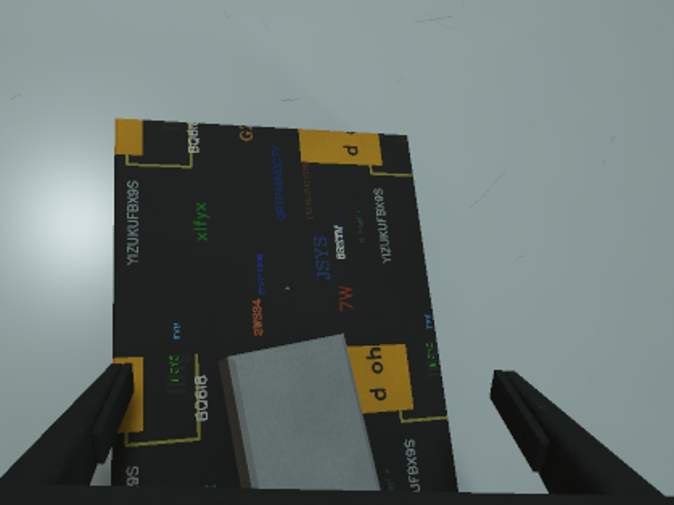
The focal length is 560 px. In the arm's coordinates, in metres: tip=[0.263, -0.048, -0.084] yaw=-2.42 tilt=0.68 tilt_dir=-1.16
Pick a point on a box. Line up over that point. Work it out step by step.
Box: at (266, 279)
Spot straight below the gripper: (304, 380)
Gap right in the image ≈ -0.007 m
Gap up in the image ≈ 0.030 m
Image right, in the arm's axes = (cos(yaw), sin(yaw)) = (cos(-2.42), sin(-2.42)) = (-0.751, -0.661)
Image up, in the arm's axes = (-sin(yaw), cos(yaw)) = (0.661, -0.751)
Move = gap right × image right + gap up × image up = -0.007 × (-0.751, -0.661) + 0.030 × (0.661, -0.751) = (0.025, -0.018) m
New position = tip + move = (0.263, -0.048) + (0.025, -0.018) = (0.288, -0.066) m
Length of the move = √(0.025² + (-0.018)²) = 0.031 m
Lined up before moving (within 0.02 m)? 0.031 ≥ 0.02, so no
